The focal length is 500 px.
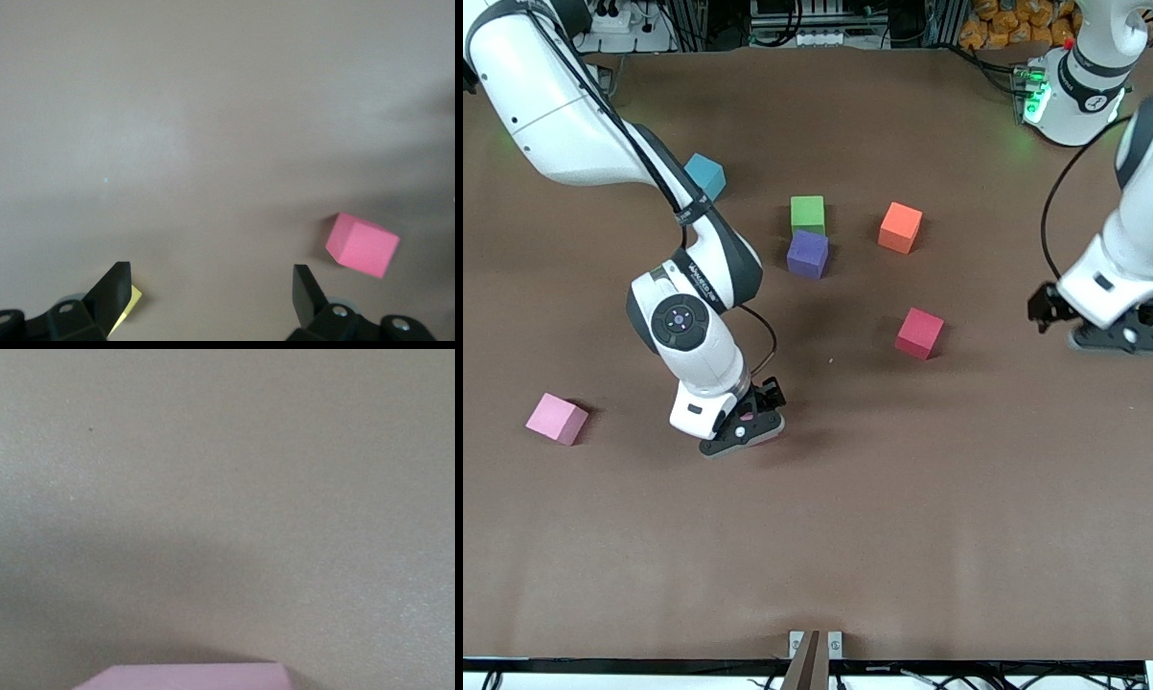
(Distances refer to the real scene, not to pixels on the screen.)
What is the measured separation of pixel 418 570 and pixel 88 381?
0.141 metres

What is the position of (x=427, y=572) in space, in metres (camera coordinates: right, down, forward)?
(0.071, 0.019, 0.176)

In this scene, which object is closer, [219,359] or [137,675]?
[137,675]

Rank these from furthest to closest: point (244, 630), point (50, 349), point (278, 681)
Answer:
point (50, 349), point (244, 630), point (278, 681)

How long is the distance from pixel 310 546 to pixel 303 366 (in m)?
0.067

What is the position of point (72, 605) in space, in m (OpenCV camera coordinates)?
(-0.058, 0.032, 0.183)

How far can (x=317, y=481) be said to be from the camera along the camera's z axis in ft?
0.602

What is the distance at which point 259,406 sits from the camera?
7.44 inches

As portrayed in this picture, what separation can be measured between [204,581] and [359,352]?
0.101 meters

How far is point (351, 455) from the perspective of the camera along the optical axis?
18.4cm

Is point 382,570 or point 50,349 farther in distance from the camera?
point 50,349

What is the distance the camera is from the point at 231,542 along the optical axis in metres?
0.182

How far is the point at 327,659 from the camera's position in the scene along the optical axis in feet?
0.571

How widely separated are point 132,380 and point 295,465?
0.070 m

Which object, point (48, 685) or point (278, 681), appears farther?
point (48, 685)

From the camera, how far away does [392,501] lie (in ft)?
0.593

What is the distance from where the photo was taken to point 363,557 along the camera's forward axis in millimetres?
179

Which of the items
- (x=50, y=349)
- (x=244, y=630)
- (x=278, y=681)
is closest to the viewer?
(x=278, y=681)

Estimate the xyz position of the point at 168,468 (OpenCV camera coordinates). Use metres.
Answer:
(-0.022, -0.018, 0.188)

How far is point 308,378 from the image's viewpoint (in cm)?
18.9

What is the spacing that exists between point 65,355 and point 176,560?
0.295 feet

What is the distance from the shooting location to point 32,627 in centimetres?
18.2

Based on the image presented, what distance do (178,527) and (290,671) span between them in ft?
0.217
